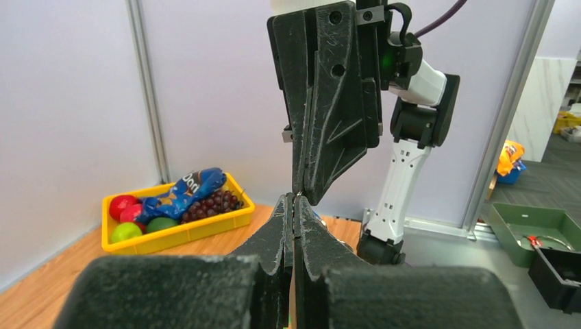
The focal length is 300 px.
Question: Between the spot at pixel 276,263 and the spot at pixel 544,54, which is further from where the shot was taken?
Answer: the spot at pixel 544,54

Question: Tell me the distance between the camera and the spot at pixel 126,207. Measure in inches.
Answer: 31.5 inches

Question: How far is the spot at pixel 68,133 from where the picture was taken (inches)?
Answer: 28.9 inches

